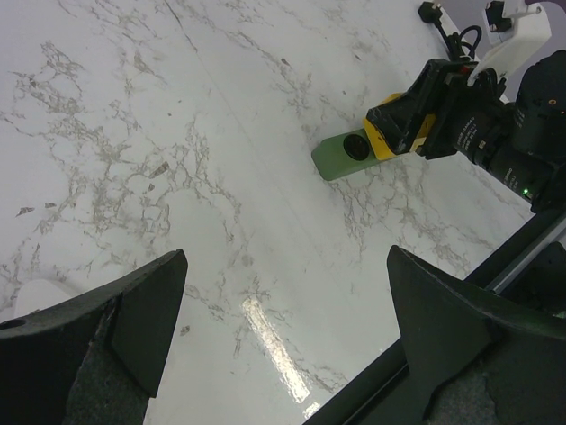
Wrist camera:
Question: Quick one: how much further out is the spot at (293,119) than the spot at (517,350) (inches)? Tell me briefly.
Answer: The spot at (293,119) sits 15.7 inches further back.

Question: From the spot at (293,217), how far is the spot at (71,10) (inches)? Tell me briefly.
Answer: Best guess: 13.8 inches.

Question: please estimate depth for the spot at (91,41)
Measure in inches. Tell me briefly.
Answer: About 15.8 inches from the camera.

Question: distance camera the spot at (336,392)
Measure in inches. Tell me briefly.
Answer: Roughly 14.4 inches from the viewpoint.

Question: 30 inches: is the spot at (71,10) farther than that from the camera? Write 1 for yes and 0 for no.
Answer: 0

Question: What's the range from the camera to the spot at (293,217) (inches)? Tell me briefly.
Answer: 16.4 inches from the camera.

Question: What distance separates the spot at (26,27) from the camera (inches)? Tell me briefly.
Answer: Roughly 15.1 inches from the viewpoint.

Question: Please give distance of the spot at (26,27) from the spot at (91,41). Measure in inches. Tell me briefly.
Answer: Close to 2.4 inches.

